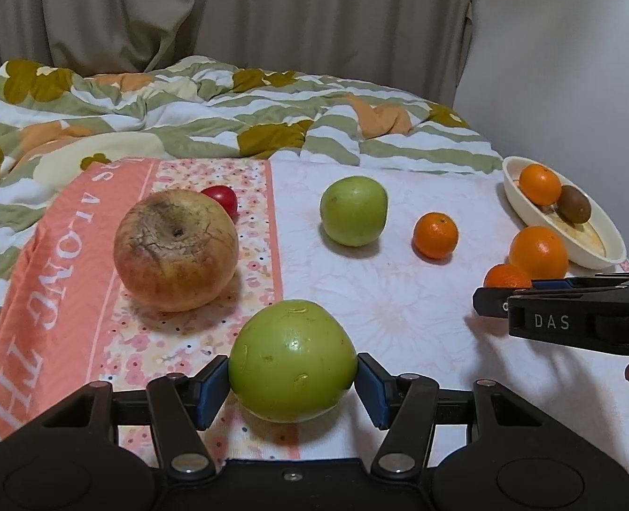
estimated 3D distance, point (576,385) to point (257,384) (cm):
25
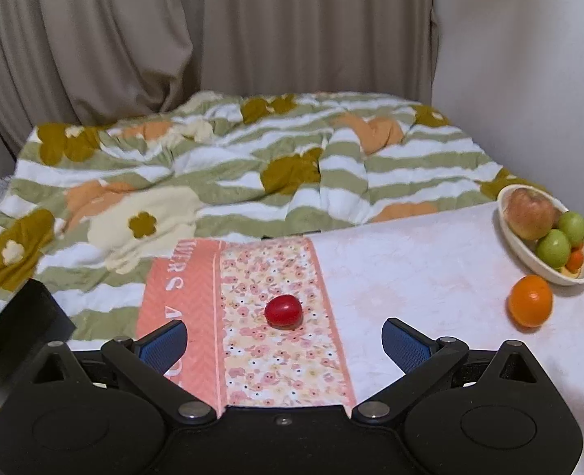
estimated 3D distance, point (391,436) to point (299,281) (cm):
27
